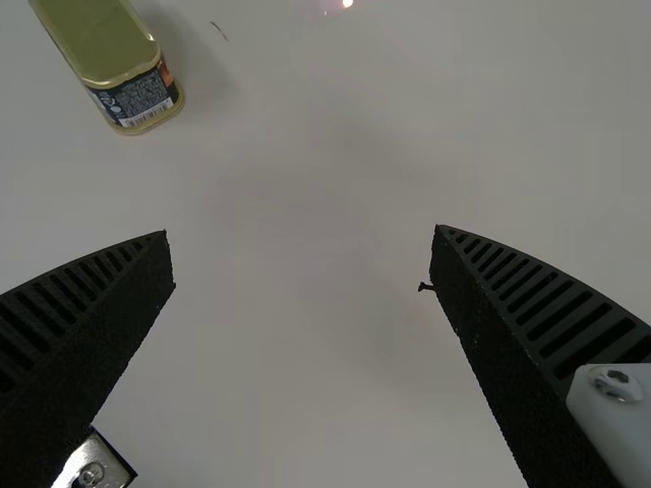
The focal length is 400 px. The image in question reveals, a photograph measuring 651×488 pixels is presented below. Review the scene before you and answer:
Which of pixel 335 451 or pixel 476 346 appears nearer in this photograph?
pixel 476 346

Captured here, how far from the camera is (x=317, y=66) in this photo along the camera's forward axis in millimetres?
303

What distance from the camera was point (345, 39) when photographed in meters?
0.313

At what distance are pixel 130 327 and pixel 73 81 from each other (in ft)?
0.867

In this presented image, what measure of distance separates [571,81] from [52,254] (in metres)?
0.400

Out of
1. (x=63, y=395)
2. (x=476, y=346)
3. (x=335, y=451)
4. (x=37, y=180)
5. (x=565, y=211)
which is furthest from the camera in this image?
(x=565, y=211)

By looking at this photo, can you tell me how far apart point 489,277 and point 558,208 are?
230 millimetres

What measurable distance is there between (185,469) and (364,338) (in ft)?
0.414

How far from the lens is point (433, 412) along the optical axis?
240 mm

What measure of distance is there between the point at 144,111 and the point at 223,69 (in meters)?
0.069

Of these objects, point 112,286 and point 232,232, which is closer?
point 112,286

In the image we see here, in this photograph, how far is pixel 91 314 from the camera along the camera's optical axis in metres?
0.083

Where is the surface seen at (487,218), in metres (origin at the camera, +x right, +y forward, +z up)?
(0.113, 0.279, 0.018)

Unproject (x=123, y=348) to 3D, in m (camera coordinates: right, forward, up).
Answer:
(-0.049, 0.097, -0.026)

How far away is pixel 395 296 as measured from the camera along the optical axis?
0.847 ft

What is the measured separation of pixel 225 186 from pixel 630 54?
0.349m

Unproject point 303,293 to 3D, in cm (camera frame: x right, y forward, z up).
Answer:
(-1.4, 25.4, -3.2)

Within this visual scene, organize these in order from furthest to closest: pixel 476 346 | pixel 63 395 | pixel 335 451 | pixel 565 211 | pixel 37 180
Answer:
pixel 565 211, pixel 37 180, pixel 335 451, pixel 476 346, pixel 63 395

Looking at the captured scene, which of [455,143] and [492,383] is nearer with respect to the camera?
[492,383]

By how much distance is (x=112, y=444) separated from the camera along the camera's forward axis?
22.2 cm

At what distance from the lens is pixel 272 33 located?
30.9 centimetres

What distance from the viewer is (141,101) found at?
0.255 meters

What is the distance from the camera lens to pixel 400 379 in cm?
24.4
